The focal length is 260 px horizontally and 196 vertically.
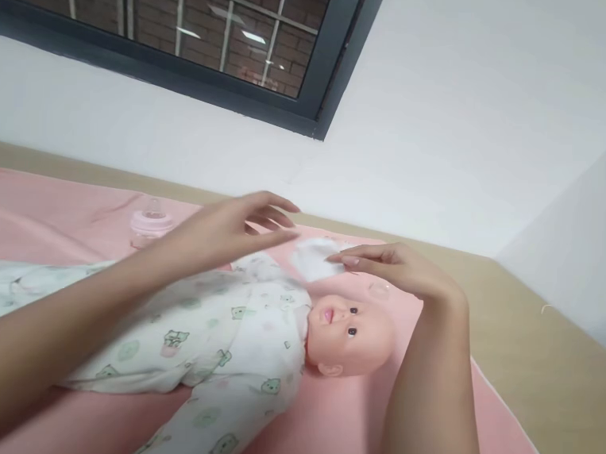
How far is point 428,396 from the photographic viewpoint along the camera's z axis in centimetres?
20.0

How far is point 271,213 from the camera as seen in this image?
27.8 cm

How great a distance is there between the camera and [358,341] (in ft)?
0.841

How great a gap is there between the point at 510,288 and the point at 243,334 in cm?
76.9

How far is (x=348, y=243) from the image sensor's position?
0.573 m

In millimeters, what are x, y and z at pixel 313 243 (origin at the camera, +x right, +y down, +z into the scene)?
(13, 25, 289)

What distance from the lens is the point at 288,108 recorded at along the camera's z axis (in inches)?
27.48

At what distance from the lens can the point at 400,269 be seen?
0.246m

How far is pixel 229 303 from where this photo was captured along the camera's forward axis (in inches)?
10.91

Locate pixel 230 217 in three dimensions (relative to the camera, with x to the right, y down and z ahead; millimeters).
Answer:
(-53, -8, 214)

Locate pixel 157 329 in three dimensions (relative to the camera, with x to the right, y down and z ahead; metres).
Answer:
(-0.127, 0.124, 0.253)

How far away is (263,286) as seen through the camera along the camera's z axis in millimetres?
318

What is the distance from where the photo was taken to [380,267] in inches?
10.05

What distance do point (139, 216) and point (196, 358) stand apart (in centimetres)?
26.6

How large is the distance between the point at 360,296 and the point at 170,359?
0.341 m
